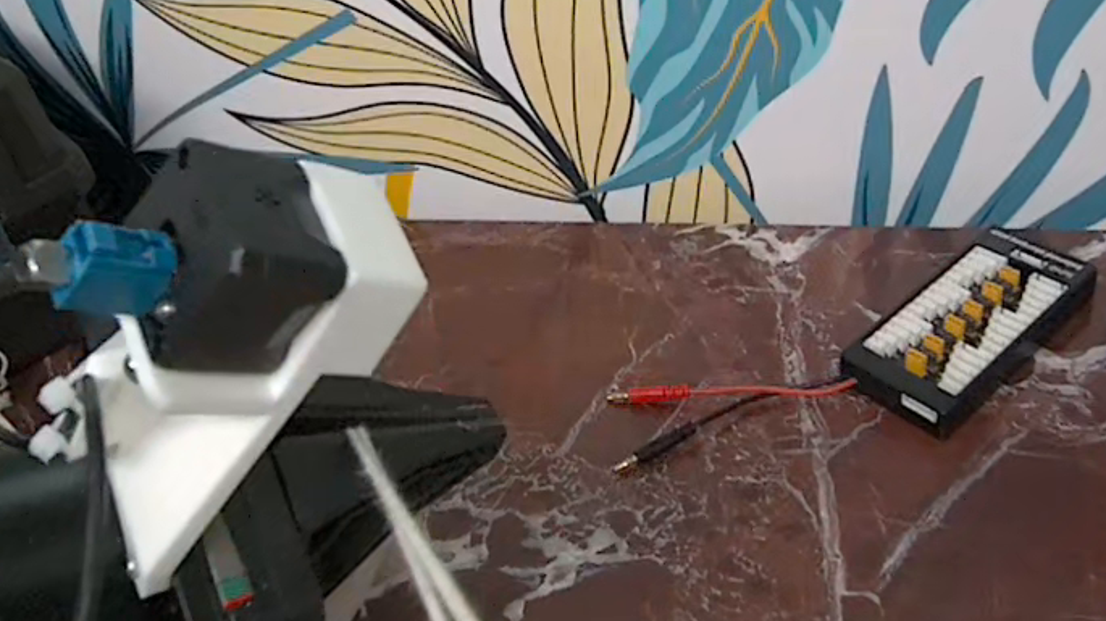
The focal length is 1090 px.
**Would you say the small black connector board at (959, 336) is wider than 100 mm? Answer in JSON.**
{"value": false}

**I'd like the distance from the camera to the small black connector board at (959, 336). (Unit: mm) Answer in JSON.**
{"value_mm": 586}

